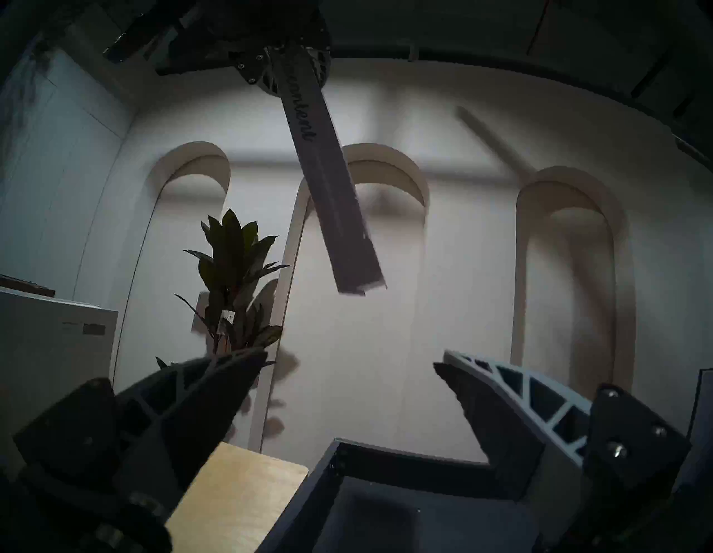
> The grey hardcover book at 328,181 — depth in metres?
Around 0.2m.
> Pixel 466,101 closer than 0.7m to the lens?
No.
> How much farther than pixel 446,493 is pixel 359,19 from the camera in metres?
Around 2.5m.
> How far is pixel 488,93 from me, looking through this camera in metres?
Around 1.6m.
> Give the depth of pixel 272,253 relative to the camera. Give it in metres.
Around 1.6m.
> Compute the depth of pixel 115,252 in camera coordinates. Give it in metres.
Around 1.7m.
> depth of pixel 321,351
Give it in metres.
Around 1.6m.
